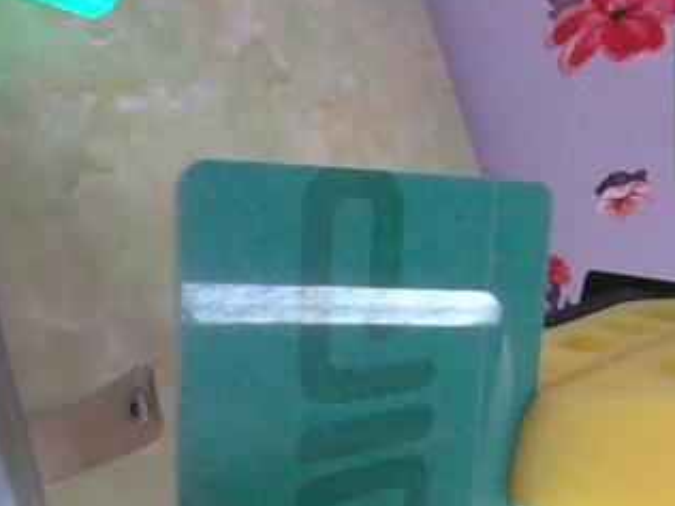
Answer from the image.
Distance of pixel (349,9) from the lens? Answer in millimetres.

Around 546 mm.

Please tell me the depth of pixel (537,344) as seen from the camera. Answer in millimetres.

Around 109 mm.

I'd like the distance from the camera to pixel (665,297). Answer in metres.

Around 0.158 m.

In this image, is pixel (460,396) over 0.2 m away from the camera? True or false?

False.

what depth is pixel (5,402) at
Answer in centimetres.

Around 22.9 cm.

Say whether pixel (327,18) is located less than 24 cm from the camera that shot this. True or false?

False.

